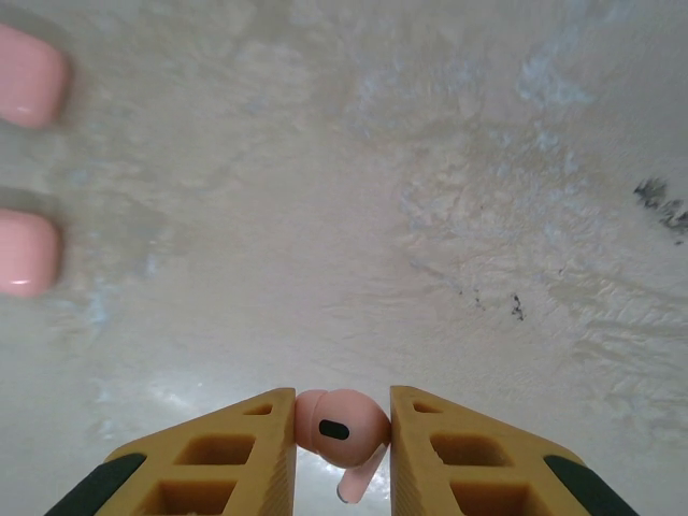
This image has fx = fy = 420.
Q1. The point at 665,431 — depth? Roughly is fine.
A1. The depth of the point at 665,431 is 18 centimetres.

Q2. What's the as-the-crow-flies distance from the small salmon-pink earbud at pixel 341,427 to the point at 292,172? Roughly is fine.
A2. The distance separating the small salmon-pink earbud at pixel 341,427 and the point at 292,172 is roughly 14 centimetres.

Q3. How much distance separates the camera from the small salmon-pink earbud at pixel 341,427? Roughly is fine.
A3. The small salmon-pink earbud at pixel 341,427 has a depth from the camera of 8 centimetres.

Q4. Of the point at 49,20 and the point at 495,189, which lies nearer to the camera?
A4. Comparing the point at 49,20 and the point at 495,189, the smaller distance from the camera belongs to the point at 495,189.

